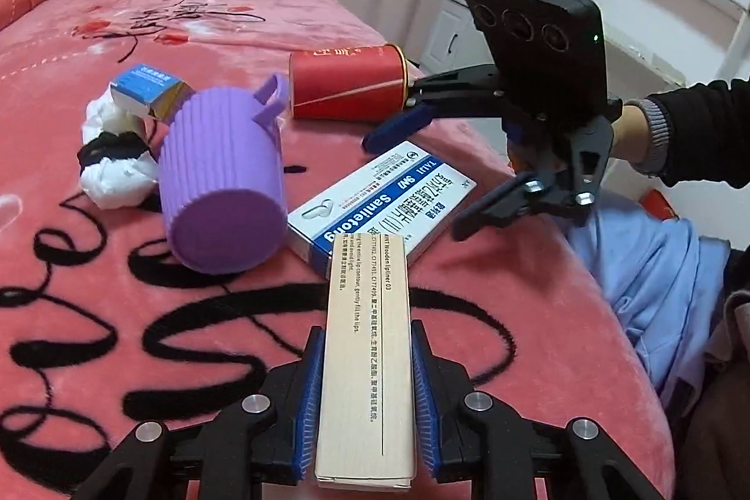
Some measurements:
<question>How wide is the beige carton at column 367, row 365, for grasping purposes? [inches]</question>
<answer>1 in</answer>
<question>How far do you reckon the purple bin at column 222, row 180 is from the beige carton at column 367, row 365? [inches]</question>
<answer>3 in</answer>
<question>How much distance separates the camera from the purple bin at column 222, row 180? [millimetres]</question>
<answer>127 mm</answer>
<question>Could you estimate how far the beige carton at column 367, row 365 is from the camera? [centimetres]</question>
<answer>10 cm</answer>
